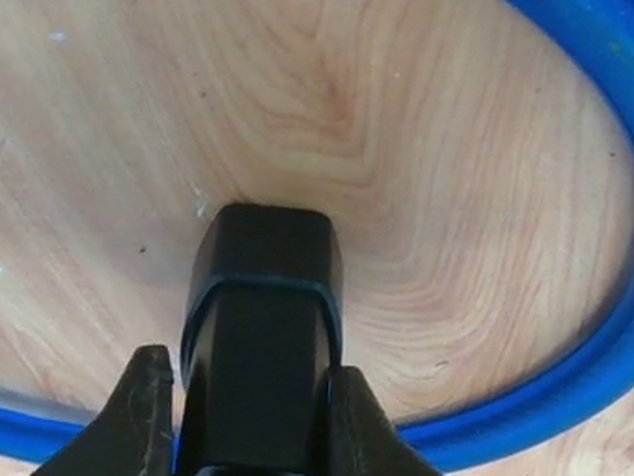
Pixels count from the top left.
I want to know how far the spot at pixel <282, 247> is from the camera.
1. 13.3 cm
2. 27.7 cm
1
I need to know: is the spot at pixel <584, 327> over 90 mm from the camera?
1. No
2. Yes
2
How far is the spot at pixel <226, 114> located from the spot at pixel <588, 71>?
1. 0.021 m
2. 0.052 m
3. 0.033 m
2
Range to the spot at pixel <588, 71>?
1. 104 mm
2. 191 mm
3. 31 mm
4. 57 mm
1
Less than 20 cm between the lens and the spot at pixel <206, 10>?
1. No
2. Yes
2
